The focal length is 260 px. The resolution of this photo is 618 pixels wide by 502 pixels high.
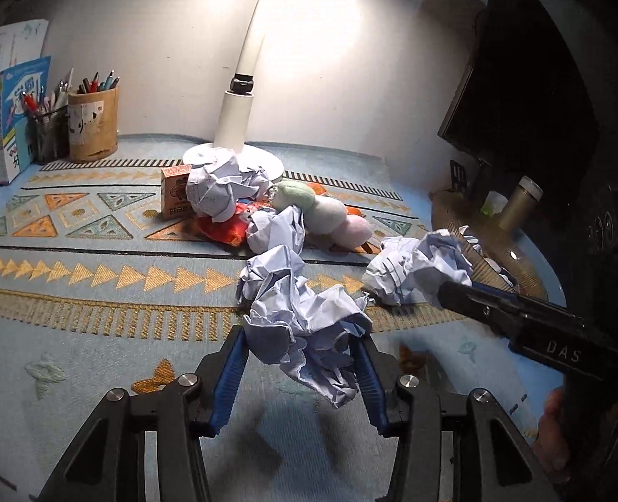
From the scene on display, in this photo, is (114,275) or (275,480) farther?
(114,275)

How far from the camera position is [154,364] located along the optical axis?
13.8cm

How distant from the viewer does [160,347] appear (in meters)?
0.150

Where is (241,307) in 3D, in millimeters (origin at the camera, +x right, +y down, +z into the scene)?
(-55, 46, 199)

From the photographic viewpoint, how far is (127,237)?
21.2cm

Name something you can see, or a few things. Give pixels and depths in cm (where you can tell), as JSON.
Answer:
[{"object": "red packet", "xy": [221, 229], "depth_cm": 23.8}, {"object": "small box", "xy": [175, 192], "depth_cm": 23.3}, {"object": "crumpled paper ball", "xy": [304, 325], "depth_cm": 10.1}, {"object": "pen cup", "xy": [92, 125]}, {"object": "patterned mat", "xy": [92, 321], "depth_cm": 13.8}]

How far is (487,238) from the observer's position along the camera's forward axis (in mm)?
442

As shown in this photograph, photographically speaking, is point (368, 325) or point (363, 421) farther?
point (363, 421)

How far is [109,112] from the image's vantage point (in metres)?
0.269

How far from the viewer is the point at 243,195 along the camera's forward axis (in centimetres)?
23.3

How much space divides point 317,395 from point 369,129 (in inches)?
19.66

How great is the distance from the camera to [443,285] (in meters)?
0.147

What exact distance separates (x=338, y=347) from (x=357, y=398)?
0.098 meters

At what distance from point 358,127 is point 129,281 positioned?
0.483m

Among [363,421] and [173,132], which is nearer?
[363,421]

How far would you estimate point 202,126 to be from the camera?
403 millimetres

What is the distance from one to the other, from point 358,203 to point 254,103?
26.0 cm

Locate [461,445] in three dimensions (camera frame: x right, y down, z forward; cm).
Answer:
(4.9, 5.9, 5.1)
